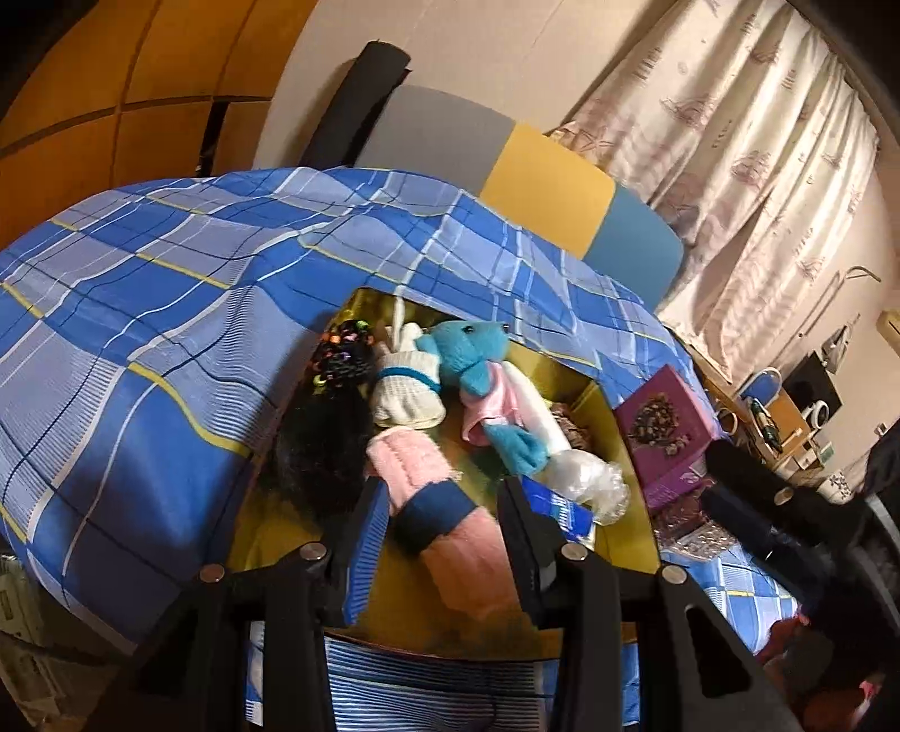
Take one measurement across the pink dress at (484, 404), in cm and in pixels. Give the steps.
Real size ≈ 4.4 cm
Endpoints: (463, 416), (513, 390)
Apparent size = √((513 − 463)² + (416 − 390)²) = 56 px
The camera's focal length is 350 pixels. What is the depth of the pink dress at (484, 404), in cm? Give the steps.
Depth = focal length × real size ÷ apparent size = 350 × 4.4 ÷ 56 = 27.5 cm
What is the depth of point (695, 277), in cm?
105.1
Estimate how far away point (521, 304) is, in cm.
53.0
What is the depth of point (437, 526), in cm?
18.4
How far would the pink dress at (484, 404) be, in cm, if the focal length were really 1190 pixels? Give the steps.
Depth = focal length × real size ÷ apparent size = 1190 × 4.4 ÷ 56 = 93.5 cm
